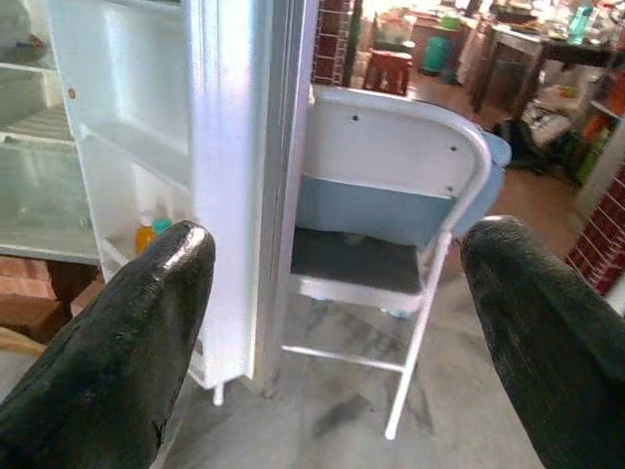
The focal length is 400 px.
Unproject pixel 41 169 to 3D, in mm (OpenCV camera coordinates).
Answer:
(-626, -141, 919)

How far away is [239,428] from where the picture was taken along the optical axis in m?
0.870

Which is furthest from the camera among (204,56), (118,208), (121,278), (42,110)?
(42,110)

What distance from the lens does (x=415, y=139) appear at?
1.893 feet

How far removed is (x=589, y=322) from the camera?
6.2 cm

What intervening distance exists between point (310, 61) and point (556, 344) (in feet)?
1.343

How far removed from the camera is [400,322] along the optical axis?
117.5cm

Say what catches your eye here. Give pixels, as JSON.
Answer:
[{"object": "chair", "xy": [392, 211]}]

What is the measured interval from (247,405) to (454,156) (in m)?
0.706

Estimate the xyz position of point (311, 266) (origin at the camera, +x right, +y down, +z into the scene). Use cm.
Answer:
(0.0, 6.9, 76.3)

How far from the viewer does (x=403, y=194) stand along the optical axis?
694 millimetres

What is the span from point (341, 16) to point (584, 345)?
39.81 inches

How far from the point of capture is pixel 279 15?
1.271 ft

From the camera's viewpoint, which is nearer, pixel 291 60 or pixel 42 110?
pixel 291 60

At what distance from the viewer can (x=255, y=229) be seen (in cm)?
51.0

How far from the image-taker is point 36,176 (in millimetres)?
929

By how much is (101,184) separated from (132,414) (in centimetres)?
72.1

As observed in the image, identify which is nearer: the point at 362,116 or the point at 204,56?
the point at 204,56
